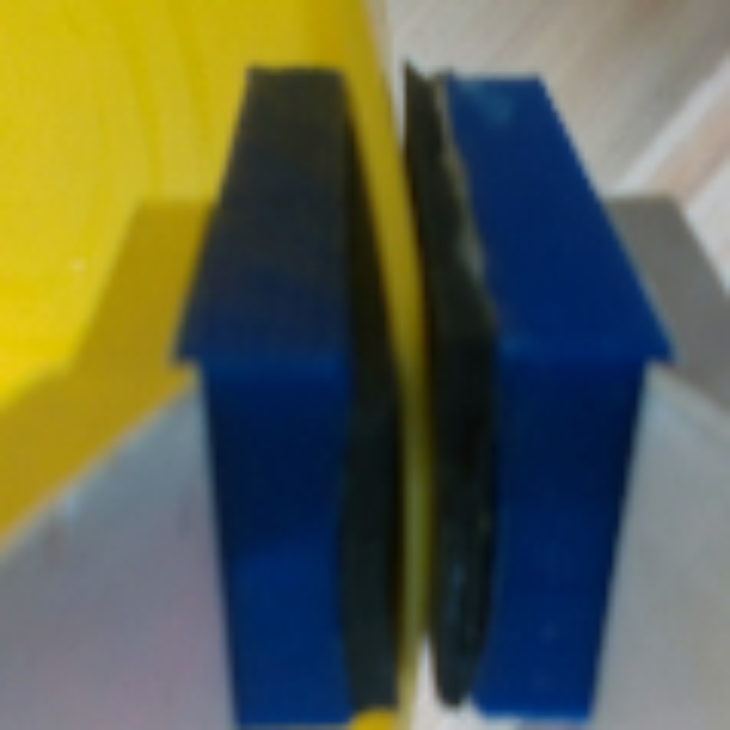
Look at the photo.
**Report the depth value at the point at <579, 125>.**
0.485 m.

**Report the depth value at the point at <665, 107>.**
0.498 m.

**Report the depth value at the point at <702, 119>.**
0.508 m.

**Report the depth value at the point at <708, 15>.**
0.493 m.

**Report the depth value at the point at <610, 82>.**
0.484 m.

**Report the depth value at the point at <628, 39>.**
0.482 m.

